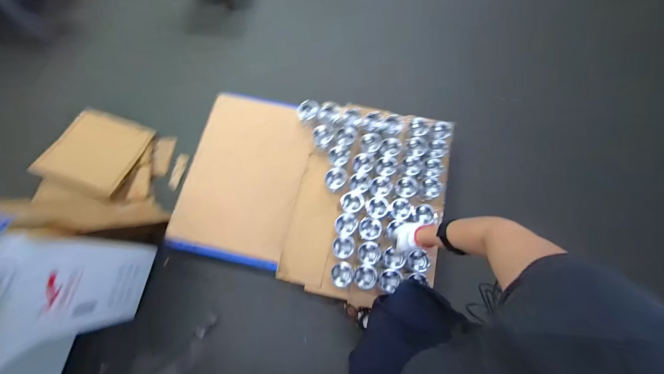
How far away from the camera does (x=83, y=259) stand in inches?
39.28

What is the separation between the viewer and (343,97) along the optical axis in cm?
223.9

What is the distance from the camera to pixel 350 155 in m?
1.304

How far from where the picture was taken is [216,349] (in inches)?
51.90

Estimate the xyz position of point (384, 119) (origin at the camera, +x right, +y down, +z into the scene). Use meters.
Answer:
(0.251, -0.325, 1.343)

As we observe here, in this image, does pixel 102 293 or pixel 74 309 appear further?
pixel 102 293

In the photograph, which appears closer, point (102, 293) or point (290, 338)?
point (102, 293)

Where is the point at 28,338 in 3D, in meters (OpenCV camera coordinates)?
(-0.891, 0.444, 0.818)

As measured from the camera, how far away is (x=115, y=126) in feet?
5.202

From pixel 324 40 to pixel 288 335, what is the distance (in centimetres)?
194.6

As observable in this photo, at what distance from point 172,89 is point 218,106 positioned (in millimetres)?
616

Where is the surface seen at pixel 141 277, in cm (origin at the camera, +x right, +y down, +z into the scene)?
(-87.0, 41.4, 127.3)

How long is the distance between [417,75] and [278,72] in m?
1.011

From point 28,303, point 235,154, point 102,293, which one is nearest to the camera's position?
point 28,303

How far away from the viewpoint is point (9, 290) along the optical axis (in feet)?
2.480

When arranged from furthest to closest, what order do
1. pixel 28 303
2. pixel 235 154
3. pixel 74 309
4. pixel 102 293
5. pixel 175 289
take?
pixel 235 154
pixel 175 289
pixel 102 293
pixel 74 309
pixel 28 303

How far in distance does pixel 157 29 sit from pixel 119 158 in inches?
32.54

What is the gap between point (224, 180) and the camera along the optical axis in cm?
174.4

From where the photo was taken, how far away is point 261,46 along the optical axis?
79.46 inches

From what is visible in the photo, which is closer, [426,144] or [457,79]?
[426,144]

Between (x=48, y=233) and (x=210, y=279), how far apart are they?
628 millimetres

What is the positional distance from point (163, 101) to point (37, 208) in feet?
3.405

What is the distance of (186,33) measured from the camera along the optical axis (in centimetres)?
176.4
